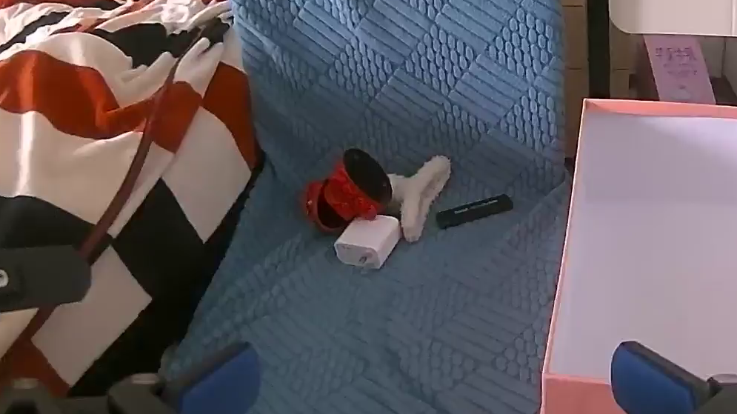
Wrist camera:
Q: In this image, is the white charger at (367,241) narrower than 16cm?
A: Yes.
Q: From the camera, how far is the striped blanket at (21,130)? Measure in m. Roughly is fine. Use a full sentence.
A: Along the camera's viewing axis, the striped blanket at (21,130) is 0.47m out.
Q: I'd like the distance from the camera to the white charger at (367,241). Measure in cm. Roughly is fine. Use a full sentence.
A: From the lens, the white charger at (367,241) is about 54cm away.
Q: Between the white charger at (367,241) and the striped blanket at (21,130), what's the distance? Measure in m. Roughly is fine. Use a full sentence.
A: The straight-line distance between the white charger at (367,241) and the striped blanket at (21,130) is 0.41m.
